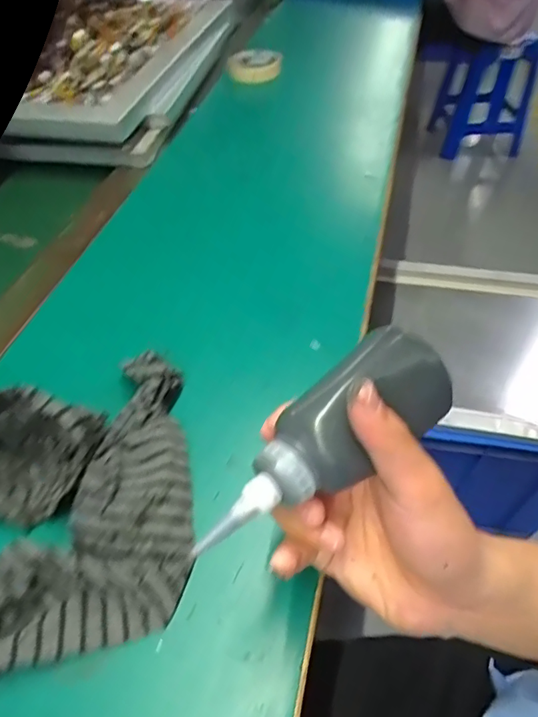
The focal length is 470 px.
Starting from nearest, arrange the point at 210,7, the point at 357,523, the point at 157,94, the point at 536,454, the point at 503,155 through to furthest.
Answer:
the point at 357,523
the point at 157,94
the point at 536,454
the point at 210,7
the point at 503,155

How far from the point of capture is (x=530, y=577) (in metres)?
0.254

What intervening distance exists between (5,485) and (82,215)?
13.64 inches

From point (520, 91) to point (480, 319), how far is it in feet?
5.774

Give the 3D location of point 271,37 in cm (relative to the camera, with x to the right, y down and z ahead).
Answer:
(0.6, -89.1, 131.6)

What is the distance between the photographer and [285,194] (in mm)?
906

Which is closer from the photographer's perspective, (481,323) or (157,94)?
(157,94)

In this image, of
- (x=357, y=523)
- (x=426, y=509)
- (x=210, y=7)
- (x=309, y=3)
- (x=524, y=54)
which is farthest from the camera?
(x=524, y=54)

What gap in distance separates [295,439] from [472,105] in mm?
2370

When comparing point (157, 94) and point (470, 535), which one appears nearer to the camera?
point (470, 535)

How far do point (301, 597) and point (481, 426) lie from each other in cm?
56.4

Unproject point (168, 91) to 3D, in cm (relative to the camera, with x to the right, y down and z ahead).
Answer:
(-14.1, -37.6, 66.6)

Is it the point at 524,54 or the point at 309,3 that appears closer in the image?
the point at 309,3

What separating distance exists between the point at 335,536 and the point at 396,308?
81.7cm

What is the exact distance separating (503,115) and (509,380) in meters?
1.865

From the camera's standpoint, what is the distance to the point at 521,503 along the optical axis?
889 millimetres

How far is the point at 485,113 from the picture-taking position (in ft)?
7.165

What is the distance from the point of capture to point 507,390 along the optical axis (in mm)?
922

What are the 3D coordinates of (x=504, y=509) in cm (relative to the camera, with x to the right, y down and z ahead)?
(44.8, 28.7, 90.0)

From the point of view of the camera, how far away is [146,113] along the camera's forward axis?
64.2 cm

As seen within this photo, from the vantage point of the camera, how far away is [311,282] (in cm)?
102.6

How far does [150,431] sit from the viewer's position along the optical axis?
32.8cm

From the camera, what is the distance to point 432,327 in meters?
0.977
